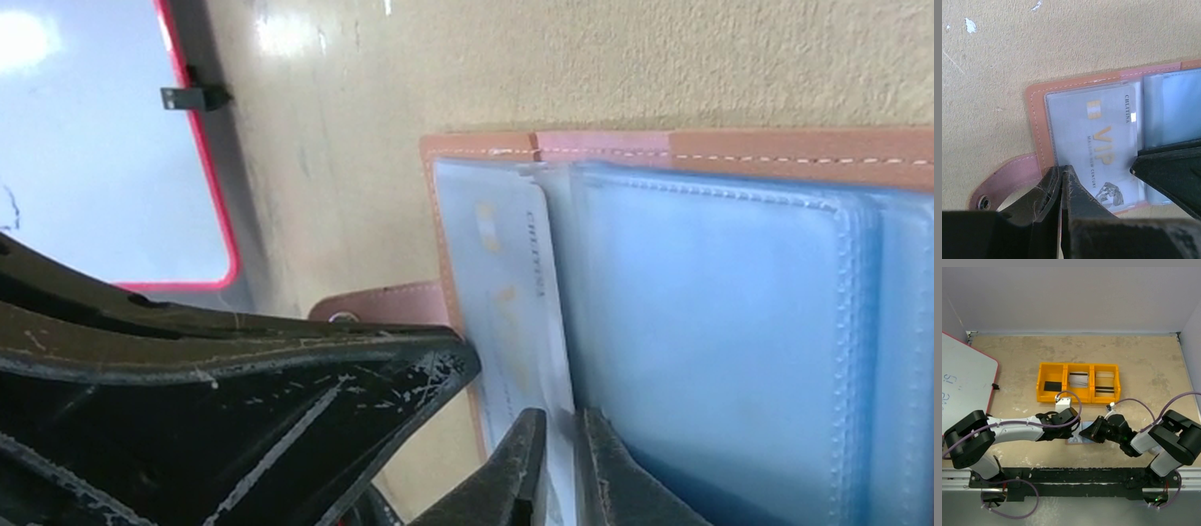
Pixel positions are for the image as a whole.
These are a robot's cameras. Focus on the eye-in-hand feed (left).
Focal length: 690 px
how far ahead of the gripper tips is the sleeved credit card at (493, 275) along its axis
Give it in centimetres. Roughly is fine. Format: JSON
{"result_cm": 3}

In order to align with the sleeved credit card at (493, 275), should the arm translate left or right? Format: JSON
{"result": "left"}

